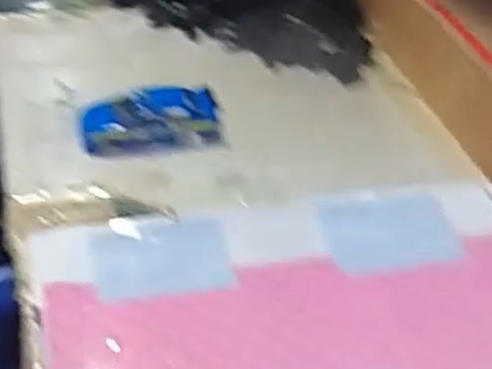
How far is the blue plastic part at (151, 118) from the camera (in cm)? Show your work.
Opposite edges: (78, 130), (220, 111)
Physical size ≈ 13.3 cm
Size in pixels = sqrt((220 - 78)^2 + (130 - 111)^2) = 143 px
Focal length ≈ 800 px
Distance = focal length * physical size / size in pixels = 800 * 13.3 / 143 = 74.4 cm
